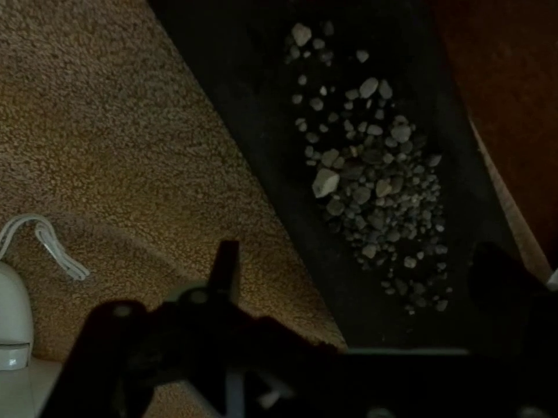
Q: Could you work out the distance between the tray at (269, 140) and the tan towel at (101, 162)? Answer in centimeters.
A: Around 10 centimeters, point to point.
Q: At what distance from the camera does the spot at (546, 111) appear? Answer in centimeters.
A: I'd estimate 21 centimeters.
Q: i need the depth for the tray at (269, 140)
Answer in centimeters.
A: Close to 21 centimeters.
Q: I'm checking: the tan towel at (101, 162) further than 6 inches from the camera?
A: Yes
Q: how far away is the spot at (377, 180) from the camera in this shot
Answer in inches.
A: 8 inches from the camera.
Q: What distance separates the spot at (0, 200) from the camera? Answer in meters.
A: Estimated at 0.25 meters.
